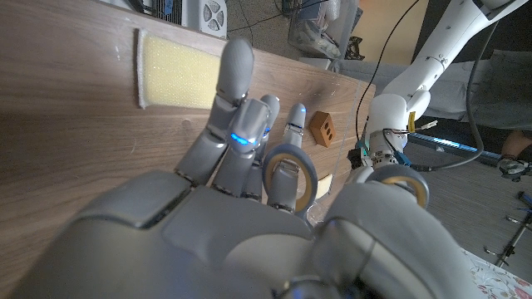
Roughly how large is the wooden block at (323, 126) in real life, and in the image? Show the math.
Actual size ~ 7.8 cm
Endpoints: (316, 140), (329, 116)
Size in the image = sqrt((329 - 316)**2 + (140 - 116)**2) = 27 px
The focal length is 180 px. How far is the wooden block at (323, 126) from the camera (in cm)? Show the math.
Depth = focal length * actual size / size in the image = 180 * 7.8 / 27 = 52.0 cm
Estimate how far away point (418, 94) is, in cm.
38.4
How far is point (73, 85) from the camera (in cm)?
18.9
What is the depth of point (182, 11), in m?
0.68
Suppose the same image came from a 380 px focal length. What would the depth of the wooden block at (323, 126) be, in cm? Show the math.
Depth = focal length * actual size / size in the image = 380 * 7.8 / 27 = 109.8 cm
